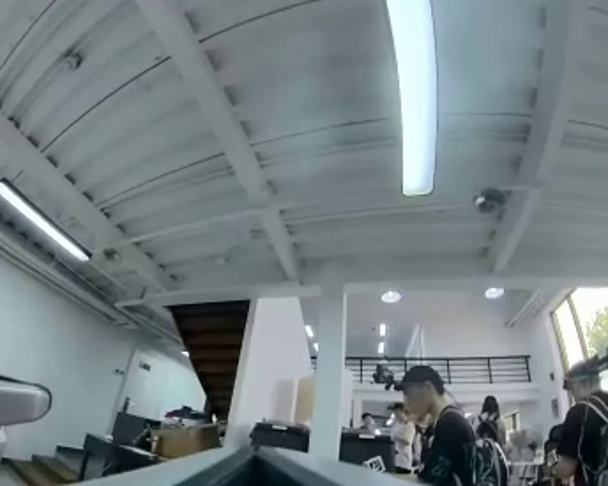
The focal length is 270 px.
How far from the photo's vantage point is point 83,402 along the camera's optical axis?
2608 millimetres

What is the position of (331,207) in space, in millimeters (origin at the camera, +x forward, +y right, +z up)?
(2177, 215, 279)

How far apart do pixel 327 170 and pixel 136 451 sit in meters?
2.613

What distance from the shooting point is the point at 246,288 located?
268.5 centimetres

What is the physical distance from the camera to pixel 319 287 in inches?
100.49

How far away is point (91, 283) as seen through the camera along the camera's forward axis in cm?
311.4

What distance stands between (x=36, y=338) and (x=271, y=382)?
3136 millimetres

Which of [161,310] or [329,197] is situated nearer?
[329,197]

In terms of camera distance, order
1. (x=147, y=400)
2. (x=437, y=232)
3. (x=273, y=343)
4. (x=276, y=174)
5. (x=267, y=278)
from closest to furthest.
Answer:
(x=276, y=174)
(x=437, y=232)
(x=267, y=278)
(x=273, y=343)
(x=147, y=400)

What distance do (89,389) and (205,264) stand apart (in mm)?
2766

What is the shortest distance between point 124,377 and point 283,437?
3303 millimetres

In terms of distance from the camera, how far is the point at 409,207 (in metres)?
2.104

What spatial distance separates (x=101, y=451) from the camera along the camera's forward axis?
135.9cm

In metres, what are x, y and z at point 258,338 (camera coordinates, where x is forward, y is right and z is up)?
(2.692, -0.474, -1.008)

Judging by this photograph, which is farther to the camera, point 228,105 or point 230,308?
point 230,308

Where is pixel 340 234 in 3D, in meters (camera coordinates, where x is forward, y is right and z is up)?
(2.370, 0.311, 0.080)

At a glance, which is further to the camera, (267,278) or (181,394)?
(181,394)

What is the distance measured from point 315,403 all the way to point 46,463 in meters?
3.380

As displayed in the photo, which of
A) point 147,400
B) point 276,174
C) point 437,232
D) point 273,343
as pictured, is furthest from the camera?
point 147,400

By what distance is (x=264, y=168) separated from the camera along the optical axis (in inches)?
76.56

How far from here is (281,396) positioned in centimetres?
308.6

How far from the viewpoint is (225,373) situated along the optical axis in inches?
137.45

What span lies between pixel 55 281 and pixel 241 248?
8.090 ft
